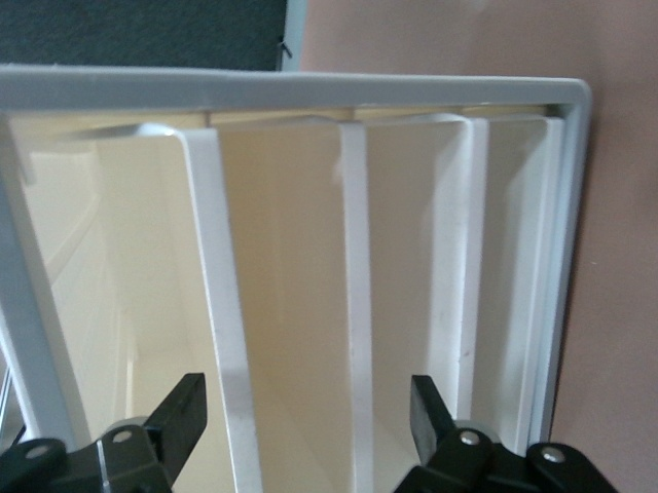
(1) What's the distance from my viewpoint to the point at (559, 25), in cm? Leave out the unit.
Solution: 24.5
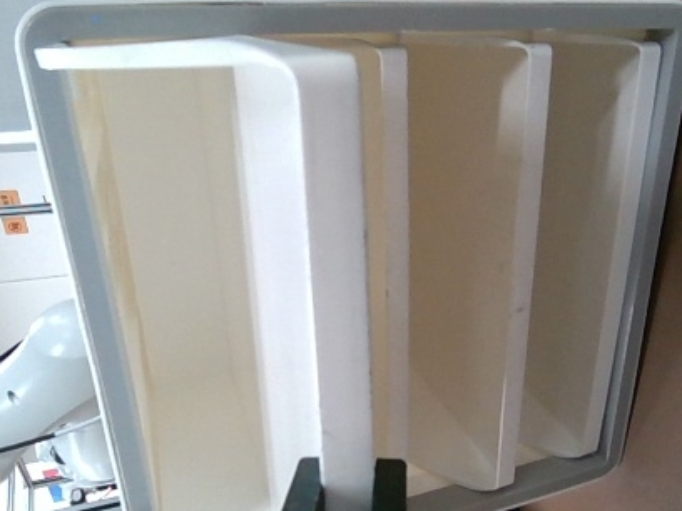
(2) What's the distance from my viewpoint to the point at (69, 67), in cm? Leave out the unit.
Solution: 20.7
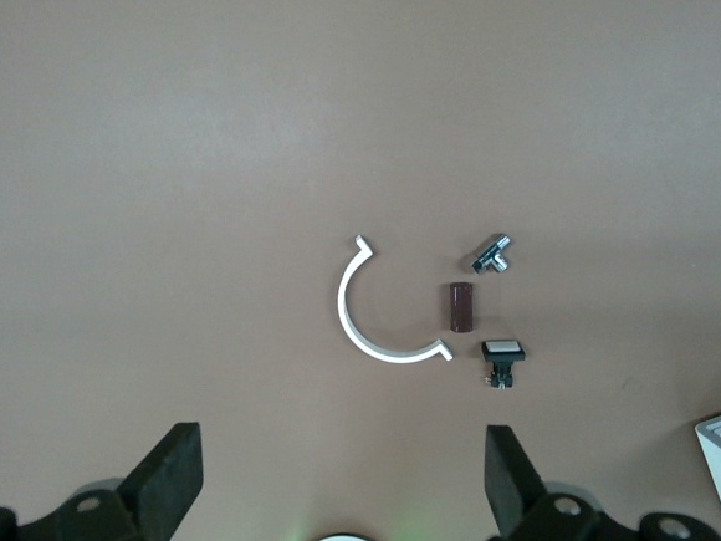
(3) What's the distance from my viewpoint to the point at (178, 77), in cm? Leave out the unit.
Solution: 60.5
